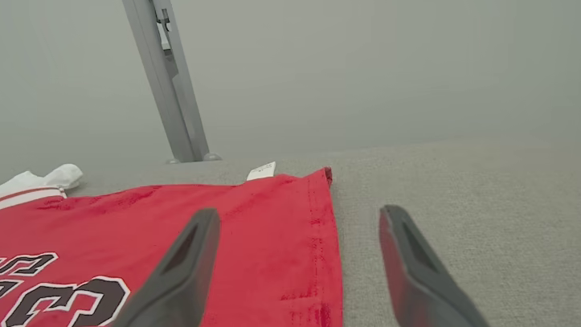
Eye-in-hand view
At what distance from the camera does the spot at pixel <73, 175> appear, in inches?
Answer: That's 15.7 in.
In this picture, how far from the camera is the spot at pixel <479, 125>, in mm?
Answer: Maybe 663 mm.
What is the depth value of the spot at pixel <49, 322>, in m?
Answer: Depth: 0.225 m.
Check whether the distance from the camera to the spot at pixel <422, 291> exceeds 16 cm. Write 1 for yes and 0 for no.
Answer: 0
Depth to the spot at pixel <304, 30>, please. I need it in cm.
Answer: Its depth is about 62.1 cm.
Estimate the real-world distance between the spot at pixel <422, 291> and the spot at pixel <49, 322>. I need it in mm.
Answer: 233 mm or so.
